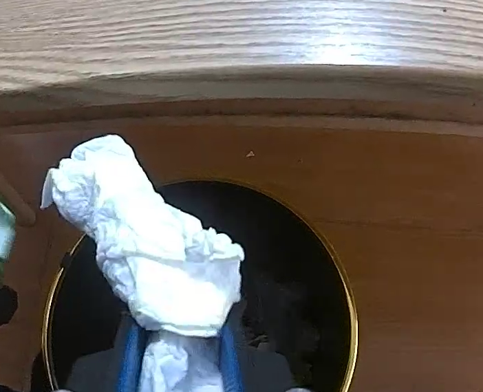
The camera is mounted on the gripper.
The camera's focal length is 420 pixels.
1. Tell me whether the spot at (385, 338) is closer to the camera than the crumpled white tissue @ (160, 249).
No
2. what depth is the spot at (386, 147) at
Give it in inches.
23 inches
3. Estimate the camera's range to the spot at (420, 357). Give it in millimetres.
472 millimetres
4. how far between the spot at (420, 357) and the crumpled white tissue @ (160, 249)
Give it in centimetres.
48 centimetres
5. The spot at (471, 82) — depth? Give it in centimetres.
13 centimetres
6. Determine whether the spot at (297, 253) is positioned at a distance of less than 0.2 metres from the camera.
No
